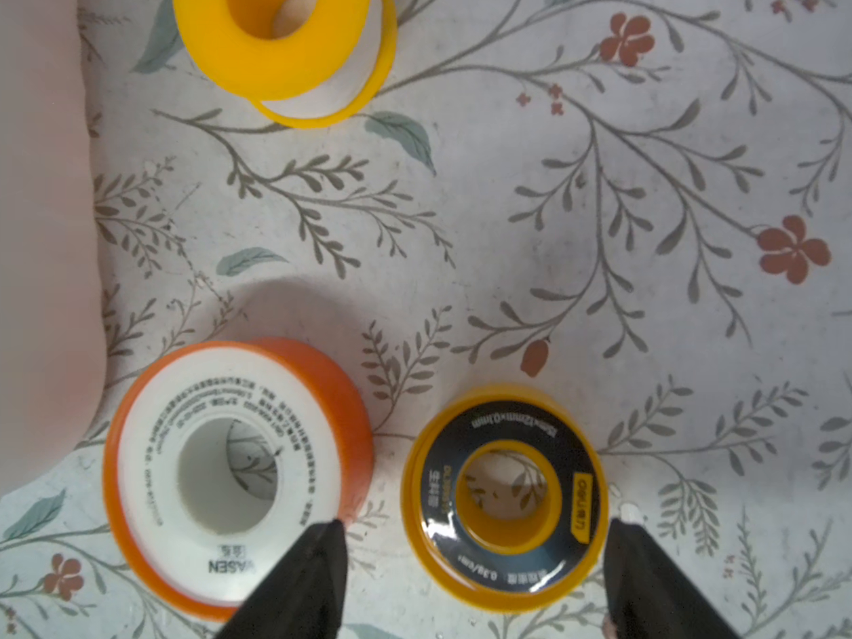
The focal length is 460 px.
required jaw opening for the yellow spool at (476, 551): 6 cm.
